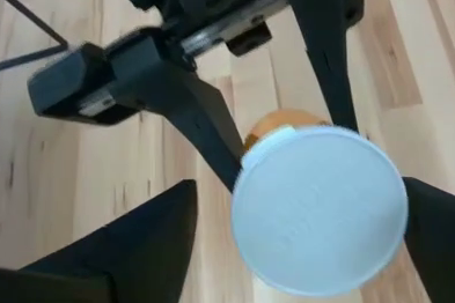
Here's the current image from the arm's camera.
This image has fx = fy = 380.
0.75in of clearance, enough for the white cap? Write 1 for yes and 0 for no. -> 0
